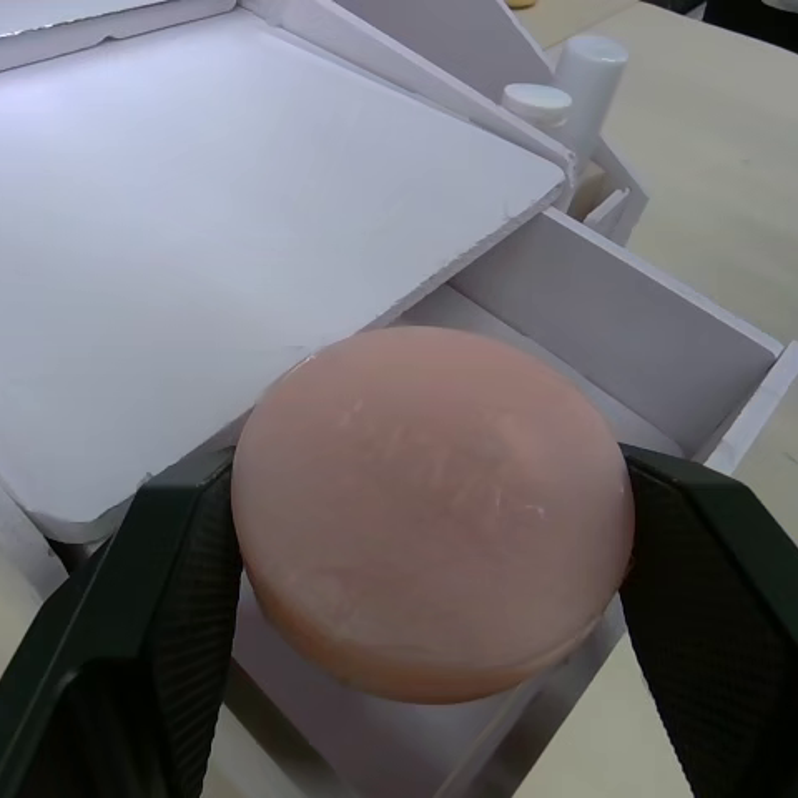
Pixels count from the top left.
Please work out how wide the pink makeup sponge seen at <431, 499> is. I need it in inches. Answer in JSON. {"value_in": 2.1}
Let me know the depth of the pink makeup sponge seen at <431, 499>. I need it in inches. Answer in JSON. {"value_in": 3.3}
